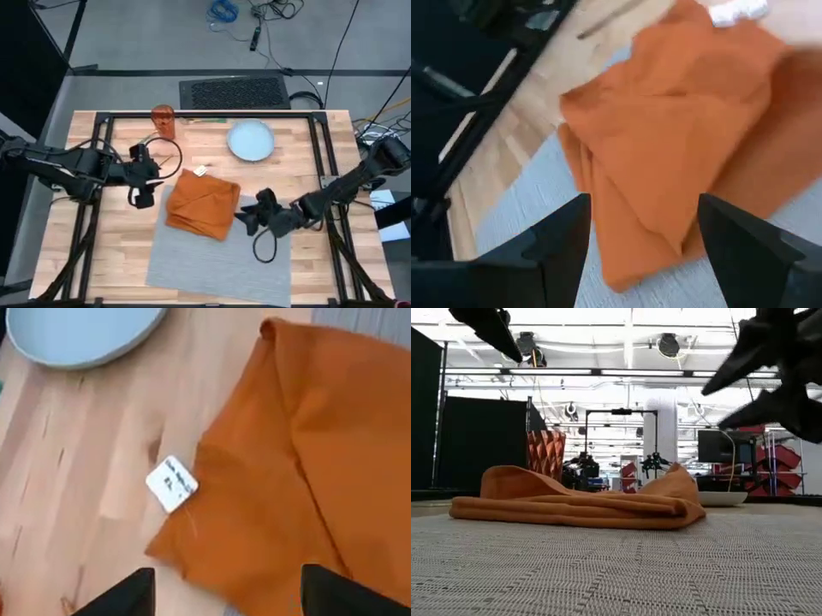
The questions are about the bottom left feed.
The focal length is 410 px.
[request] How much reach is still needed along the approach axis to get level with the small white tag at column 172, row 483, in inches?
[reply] The small white tag at column 172, row 483: 10.0 in.
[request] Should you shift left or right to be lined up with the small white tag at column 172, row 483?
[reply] I'd say left.
